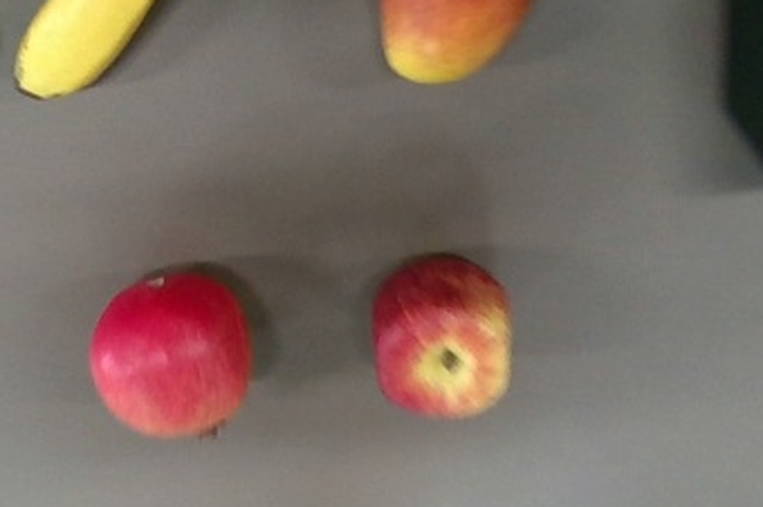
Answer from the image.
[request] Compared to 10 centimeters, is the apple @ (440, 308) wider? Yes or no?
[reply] No
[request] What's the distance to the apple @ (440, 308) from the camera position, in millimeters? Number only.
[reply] 386
